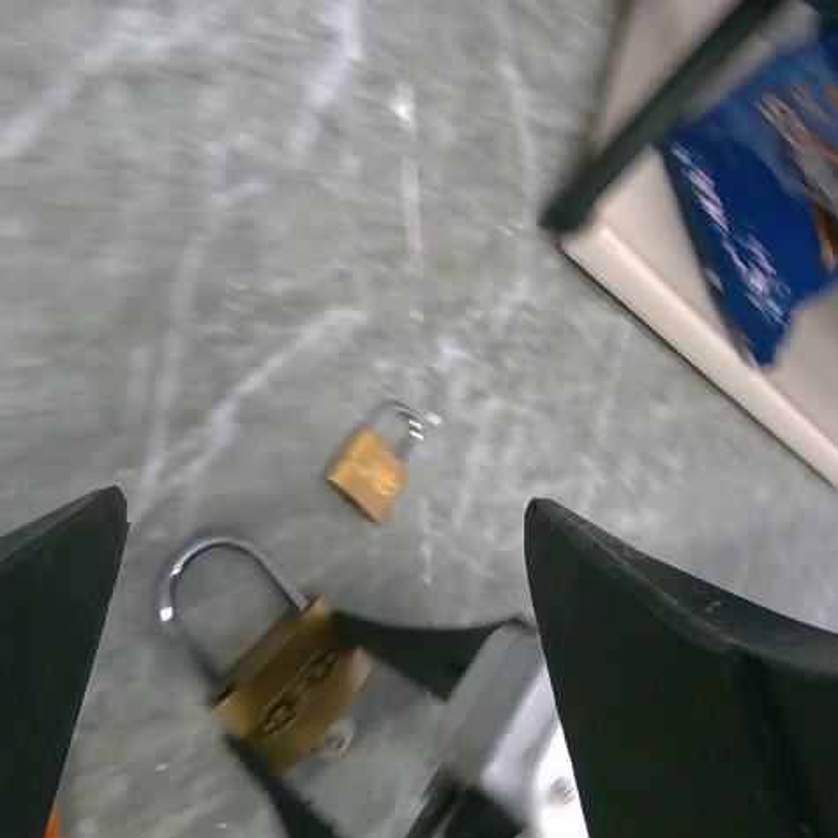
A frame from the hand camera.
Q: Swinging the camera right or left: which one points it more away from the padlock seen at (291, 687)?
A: right
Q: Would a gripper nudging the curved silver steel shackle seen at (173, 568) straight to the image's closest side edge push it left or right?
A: left
